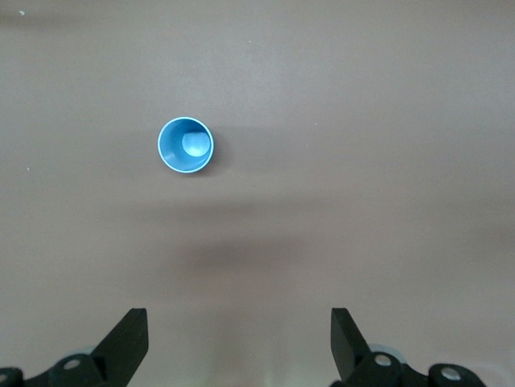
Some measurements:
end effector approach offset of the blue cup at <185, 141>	0.387 m
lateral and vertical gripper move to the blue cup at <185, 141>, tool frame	0.119 m left / 0.125 m up
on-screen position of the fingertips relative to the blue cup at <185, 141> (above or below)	below
